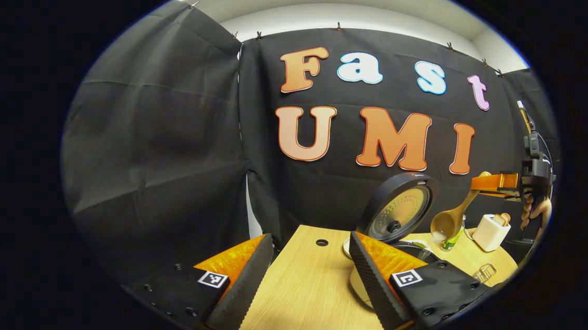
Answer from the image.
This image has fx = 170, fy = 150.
What distance separates point x=373, y=173 from the camera (centimetres)? -> about 74.3 centimeters
Give me the direct distance from point x=415, y=227 to point x=326, y=66. Answer in centimetres. -> about 91.2 centimeters
Can you tell if point x=273, y=46 is closer to the camera than point x=415, y=227? True or false? -> false
From where this photo was taken, how far away is point x=166, y=168 (centimetres)? -> about 49.1 centimeters
I'd like to know which is nearer the camera: point x=165, y=177 or point x=326, y=66. -> point x=165, y=177
